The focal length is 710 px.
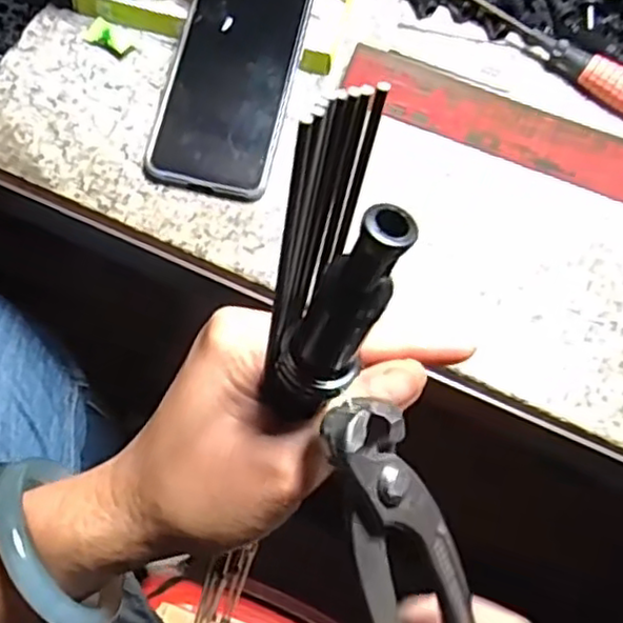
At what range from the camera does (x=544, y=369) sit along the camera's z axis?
40.2 centimetres

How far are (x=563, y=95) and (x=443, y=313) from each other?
0.644 feet

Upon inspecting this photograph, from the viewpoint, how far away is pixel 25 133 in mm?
438

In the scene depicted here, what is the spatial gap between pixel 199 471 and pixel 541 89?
1.284 feet

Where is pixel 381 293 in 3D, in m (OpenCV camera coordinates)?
(0.017, -0.005, 0.177)

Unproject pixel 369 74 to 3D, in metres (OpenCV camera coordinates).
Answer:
(0.038, -0.154, 0.462)

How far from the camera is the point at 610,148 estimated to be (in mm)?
447

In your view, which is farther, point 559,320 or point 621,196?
point 621,196

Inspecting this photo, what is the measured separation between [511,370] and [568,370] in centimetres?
3.2

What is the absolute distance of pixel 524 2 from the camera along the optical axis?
513 millimetres

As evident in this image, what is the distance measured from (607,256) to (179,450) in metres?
0.326

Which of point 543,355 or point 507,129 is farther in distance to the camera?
point 507,129

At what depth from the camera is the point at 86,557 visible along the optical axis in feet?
0.762

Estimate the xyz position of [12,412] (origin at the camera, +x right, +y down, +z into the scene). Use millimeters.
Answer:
(-208, 70, 482)

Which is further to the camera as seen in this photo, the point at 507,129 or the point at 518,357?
the point at 507,129

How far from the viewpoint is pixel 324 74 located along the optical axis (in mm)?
477

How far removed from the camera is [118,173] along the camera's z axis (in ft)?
1.414

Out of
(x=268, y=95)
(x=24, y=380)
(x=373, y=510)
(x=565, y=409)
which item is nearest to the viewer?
(x=373, y=510)

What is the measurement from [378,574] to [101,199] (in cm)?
29.6

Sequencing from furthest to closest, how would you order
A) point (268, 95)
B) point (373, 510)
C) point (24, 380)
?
point (24, 380) > point (268, 95) > point (373, 510)

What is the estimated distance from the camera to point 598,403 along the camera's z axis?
15.59 inches

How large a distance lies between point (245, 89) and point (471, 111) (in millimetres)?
145

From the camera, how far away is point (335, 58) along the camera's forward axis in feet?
1.585
